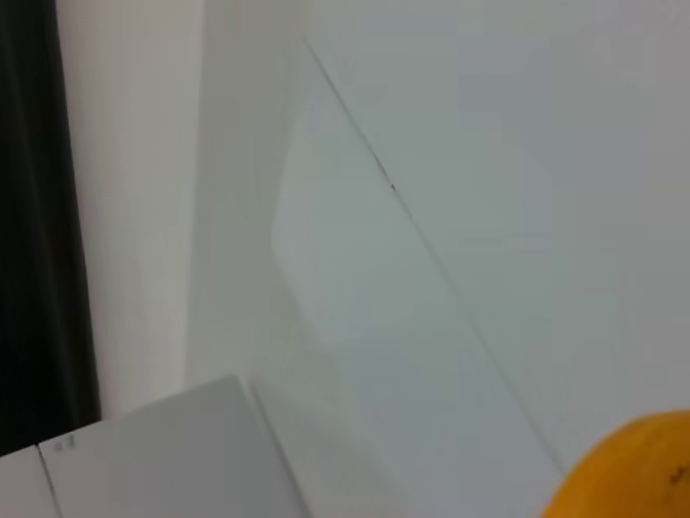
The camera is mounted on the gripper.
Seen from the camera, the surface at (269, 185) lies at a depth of forty-eight inches.
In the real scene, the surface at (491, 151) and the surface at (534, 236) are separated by three inches, point to point.
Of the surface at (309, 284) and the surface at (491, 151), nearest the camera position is the surface at (491, 151).
